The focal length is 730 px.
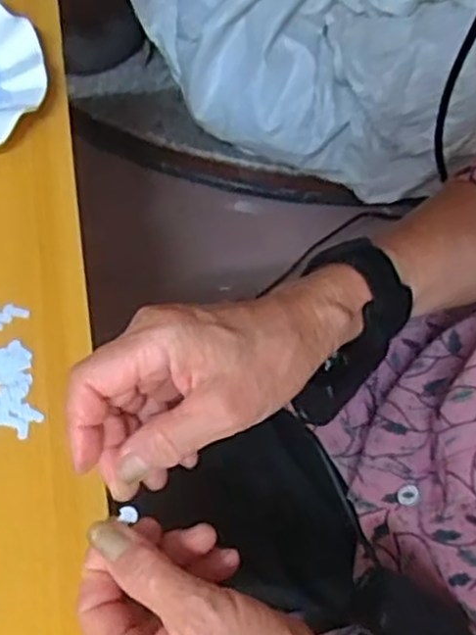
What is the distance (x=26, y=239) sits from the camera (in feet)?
1.574

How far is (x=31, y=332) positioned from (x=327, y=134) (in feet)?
2.254

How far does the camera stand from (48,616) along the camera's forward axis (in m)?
0.355

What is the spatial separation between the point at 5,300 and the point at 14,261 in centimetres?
3.0

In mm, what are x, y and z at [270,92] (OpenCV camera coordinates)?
(42, -300, 1014)

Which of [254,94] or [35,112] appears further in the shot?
[254,94]

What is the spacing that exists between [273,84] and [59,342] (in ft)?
2.212

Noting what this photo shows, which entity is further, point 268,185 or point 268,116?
point 268,185

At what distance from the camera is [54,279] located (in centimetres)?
46.5

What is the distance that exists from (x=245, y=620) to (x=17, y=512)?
15.2cm

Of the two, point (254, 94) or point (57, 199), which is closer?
point (57, 199)

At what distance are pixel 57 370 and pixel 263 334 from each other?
157 mm

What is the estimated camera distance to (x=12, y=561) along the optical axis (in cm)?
36.7

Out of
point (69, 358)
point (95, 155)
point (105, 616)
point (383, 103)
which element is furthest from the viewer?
point (95, 155)

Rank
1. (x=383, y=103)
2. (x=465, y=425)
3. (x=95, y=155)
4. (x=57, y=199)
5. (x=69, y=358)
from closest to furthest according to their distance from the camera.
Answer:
1. (x=465, y=425)
2. (x=69, y=358)
3. (x=57, y=199)
4. (x=383, y=103)
5. (x=95, y=155)

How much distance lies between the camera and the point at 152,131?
45.54 inches

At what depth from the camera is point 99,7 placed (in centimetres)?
103.5

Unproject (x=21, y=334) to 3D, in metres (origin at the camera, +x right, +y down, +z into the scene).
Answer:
(-0.133, 0.011, 0.440)

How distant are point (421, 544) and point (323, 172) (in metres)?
0.740

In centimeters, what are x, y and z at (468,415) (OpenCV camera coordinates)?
(11.8, 5.1, 38.2)

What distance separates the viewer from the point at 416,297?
401 mm

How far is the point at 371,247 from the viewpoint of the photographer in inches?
15.27

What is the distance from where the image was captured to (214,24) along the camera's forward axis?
100.9cm
